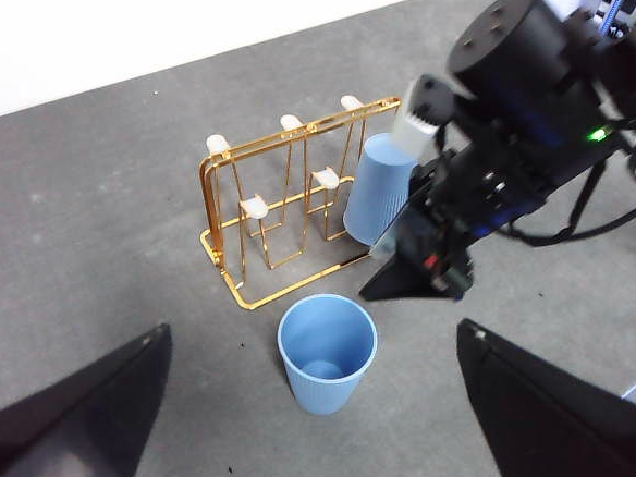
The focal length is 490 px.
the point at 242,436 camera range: 46.5 cm
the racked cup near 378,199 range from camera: 53.4 cm
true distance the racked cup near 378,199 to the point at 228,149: 17.4 cm
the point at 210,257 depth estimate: 59.1 cm
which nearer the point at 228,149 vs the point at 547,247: The point at 228,149
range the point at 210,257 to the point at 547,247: 41.9 cm
